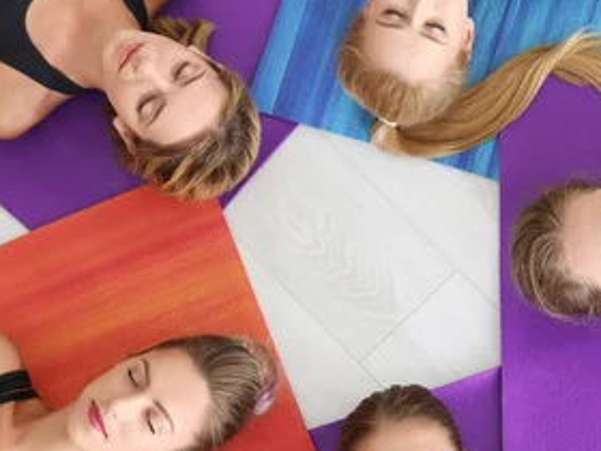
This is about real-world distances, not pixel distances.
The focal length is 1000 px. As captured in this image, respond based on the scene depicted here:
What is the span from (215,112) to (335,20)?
57cm

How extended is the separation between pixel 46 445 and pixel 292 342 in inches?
25.1

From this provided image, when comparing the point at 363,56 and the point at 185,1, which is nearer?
the point at 363,56

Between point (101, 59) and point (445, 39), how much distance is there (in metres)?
0.77

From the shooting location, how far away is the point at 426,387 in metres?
2.37

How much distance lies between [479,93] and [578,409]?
0.80m

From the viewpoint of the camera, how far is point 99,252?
8.20 feet

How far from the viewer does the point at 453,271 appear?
8.09 ft

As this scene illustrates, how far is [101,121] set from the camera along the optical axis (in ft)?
8.35

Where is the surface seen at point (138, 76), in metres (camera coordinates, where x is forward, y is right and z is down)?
(2.11, -0.34, -0.31)

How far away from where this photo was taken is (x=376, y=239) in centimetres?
250

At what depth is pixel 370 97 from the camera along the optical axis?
2.25 meters

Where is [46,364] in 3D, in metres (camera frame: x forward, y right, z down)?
(2.47, -0.62, 0.34)

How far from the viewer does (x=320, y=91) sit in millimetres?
2536

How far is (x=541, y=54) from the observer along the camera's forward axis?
96.7 inches

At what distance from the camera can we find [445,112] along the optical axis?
7.91 ft

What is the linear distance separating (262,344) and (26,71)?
0.86 m

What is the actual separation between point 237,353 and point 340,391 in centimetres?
40

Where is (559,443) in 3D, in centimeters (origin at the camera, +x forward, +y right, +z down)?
(235, 62, 52)
